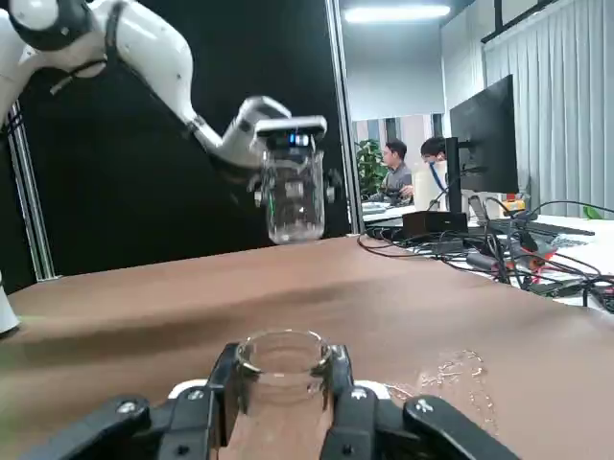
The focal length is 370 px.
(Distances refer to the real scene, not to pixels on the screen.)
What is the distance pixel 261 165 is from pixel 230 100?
36.41 inches

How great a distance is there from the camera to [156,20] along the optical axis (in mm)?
574

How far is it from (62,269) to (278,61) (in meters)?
1.100

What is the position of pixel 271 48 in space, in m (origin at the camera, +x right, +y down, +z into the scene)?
(-0.134, -0.679, 1.368)

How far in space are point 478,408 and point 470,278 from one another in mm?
446

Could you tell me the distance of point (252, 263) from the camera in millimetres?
1182

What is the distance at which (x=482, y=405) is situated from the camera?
0.343 m

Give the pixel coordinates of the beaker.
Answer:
(293, 197)

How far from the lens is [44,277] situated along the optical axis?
1303mm

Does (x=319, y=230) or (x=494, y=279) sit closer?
(x=319, y=230)

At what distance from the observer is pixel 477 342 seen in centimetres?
46.7

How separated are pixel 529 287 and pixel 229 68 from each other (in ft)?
3.928

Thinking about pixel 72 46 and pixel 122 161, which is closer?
pixel 72 46

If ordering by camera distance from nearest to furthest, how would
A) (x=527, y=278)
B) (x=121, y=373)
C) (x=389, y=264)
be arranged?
1. (x=121, y=373)
2. (x=527, y=278)
3. (x=389, y=264)

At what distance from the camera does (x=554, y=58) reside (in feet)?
13.122

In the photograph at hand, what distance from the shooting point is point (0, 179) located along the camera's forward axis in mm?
1189

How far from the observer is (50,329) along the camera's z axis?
0.726 meters

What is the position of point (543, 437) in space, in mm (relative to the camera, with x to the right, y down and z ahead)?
(188, 165, 295)
